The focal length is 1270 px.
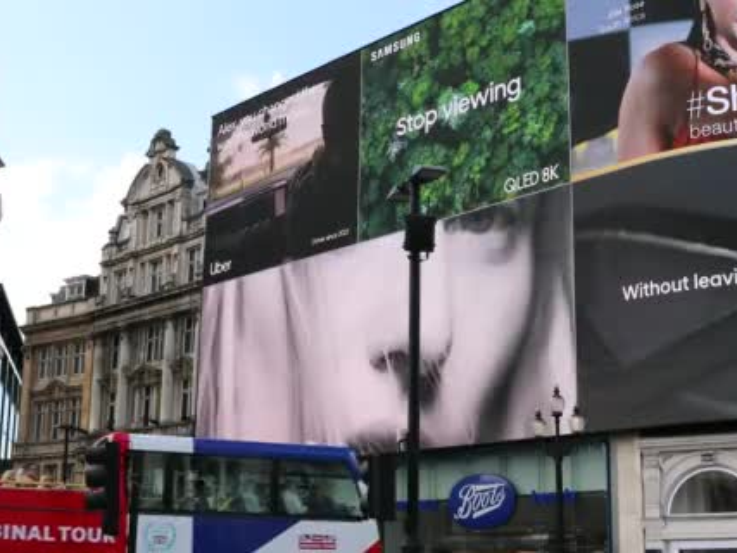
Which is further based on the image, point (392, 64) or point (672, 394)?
point (392, 64)

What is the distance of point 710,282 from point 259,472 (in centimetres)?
1676

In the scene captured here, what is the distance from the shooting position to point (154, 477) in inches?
812

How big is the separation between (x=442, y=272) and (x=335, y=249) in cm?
548

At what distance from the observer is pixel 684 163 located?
35052 millimetres

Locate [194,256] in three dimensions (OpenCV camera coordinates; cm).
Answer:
(-821, -94, 6030)

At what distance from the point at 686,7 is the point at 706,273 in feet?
26.2

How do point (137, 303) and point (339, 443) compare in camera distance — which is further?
point (137, 303)

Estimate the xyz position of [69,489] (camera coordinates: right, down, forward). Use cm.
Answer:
(-478, 341, 2056)

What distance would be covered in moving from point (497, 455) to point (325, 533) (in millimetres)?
17991

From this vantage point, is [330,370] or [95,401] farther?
[95,401]

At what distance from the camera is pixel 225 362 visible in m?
48.5

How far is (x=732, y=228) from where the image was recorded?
33.8 metres

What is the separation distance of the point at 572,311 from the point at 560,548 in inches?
417

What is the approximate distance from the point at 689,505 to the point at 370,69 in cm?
2023

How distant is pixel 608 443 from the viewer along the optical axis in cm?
3583

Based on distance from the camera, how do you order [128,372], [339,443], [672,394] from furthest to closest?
[128,372], [339,443], [672,394]

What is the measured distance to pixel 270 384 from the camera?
46140 mm

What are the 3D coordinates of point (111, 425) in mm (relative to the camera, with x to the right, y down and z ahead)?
(-12425, 7221, 62016)

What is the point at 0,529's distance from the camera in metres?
19.9

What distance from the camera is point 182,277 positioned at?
199 feet

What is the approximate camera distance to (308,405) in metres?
44.5

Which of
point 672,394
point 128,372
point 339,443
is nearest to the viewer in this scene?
point 672,394
